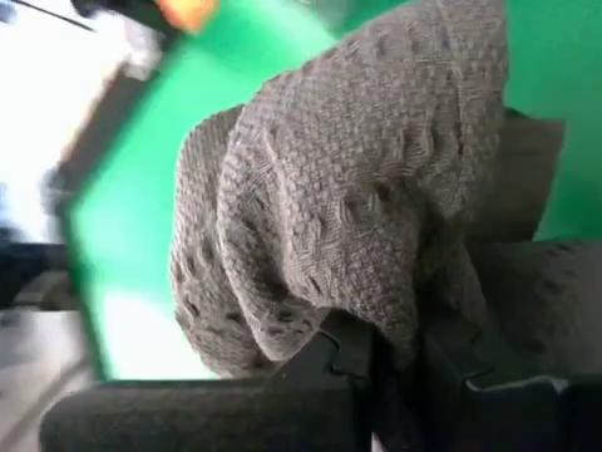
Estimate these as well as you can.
dist the spot at (374, 47) to the spot at (94, 306)? Measure in cm. Just the number. -> 57.5
Depth of the spot at (400, 365) from the viewer? Measure in cm. Just the number. -> 8.2
Does the spot at (539, 60) appear deeper in the image than the spot at (385, 280)? (Y/N) -> Y
How far is the dark grey towel at (379, 295) from where the picture was taken? Measure in cm. Just the number. -> 7.9
I want to know how far the spot at (479, 94) is from the camera. Measure in cm. Just the number. -> 7.7
Camera distance of the spot at (443, 338)? Measure in cm. Just the number. -> 6.8
how far away is the spot at (374, 47) from the camera in this shot
Measure in cm. Just the number. -> 8.7
